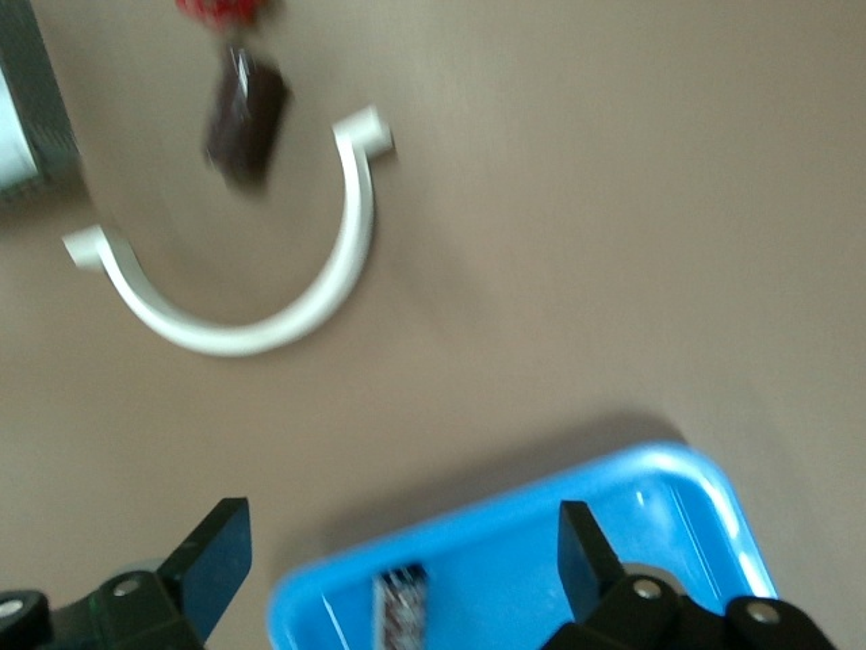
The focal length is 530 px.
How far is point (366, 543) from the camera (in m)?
0.314
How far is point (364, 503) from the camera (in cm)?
31.2
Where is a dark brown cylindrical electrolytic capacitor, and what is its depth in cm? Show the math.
Position in the image: (251, 94)
Edge pixels: (232, 180), (259, 61)
Size in pixels = sqrt((259 - 232)**2 + (180 - 61)**2) = 122 px
Actual size ~ 6.6 cm
Depth = focal length * actual size / size in pixels = 530 * 6.6 / 122 = 28.7 cm
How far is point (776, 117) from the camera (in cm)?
26.6
